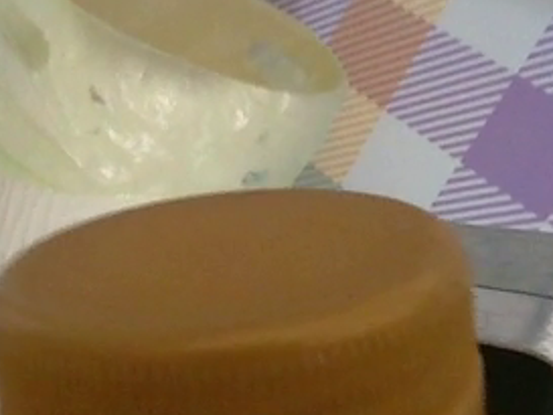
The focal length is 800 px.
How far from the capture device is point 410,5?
29.59 inches

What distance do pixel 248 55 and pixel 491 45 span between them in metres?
0.205

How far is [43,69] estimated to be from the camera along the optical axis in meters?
0.469

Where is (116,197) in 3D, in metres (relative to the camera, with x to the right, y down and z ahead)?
(-0.103, -0.007, 0.505)

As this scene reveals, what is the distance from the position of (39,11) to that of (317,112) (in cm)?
19.2

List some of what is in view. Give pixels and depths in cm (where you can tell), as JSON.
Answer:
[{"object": "golden-brown cap", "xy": [235, 385]}, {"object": "cream-yellow bin", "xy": [114, 102], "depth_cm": 47.1}]

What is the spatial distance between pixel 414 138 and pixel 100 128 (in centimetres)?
36.3

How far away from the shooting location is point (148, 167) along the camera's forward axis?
494 mm

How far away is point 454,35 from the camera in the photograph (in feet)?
2.392

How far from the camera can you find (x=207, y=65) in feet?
2.316

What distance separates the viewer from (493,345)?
11.3 centimetres

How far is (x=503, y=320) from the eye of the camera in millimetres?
114

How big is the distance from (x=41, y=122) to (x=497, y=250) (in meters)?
0.402

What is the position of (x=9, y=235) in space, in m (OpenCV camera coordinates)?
(-0.189, 0.020, 0.542)

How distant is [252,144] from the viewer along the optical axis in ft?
1.688
